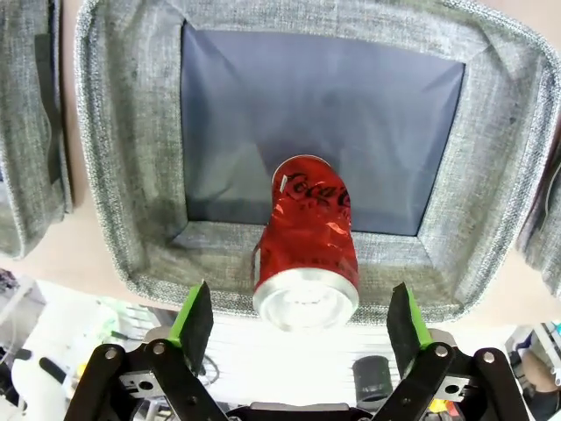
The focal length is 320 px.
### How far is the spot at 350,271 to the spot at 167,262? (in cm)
16.8 centimeters

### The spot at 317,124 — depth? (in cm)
22.5 centimeters

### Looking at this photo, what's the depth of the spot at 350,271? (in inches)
5.9 inches

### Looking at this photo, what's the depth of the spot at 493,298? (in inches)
12.5 inches

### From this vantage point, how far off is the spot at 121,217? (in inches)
8.0 inches

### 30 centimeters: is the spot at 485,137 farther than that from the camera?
no

